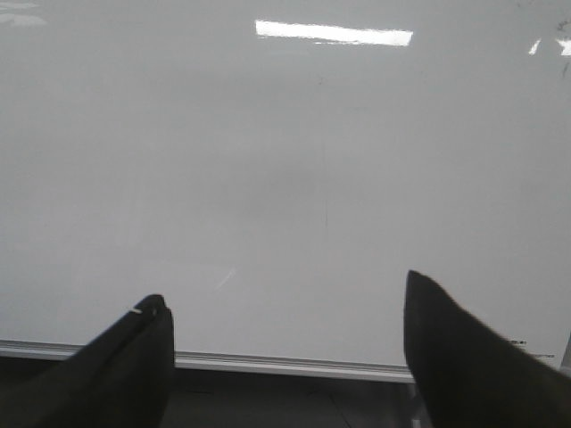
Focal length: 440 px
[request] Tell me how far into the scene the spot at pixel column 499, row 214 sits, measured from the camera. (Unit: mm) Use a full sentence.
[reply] Along the camera's viewing axis, the spot at pixel column 499, row 214 is 380 mm out.
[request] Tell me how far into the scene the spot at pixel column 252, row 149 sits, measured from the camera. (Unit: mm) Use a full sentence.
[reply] Along the camera's viewing axis, the spot at pixel column 252, row 149 is 365 mm out.
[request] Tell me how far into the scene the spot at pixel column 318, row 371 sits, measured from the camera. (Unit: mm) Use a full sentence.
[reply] Along the camera's viewing axis, the spot at pixel column 318, row 371 is 429 mm out.
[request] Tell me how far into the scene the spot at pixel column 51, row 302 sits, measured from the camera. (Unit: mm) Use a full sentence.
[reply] Along the camera's viewing axis, the spot at pixel column 51, row 302 is 415 mm out.
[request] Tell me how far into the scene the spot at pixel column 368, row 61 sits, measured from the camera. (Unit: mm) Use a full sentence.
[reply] Along the camera's viewing axis, the spot at pixel column 368, row 61 is 342 mm out.
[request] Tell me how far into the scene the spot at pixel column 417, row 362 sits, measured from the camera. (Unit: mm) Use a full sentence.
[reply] Along the camera's viewing axis, the spot at pixel column 417, row 362 is 108 mm out.
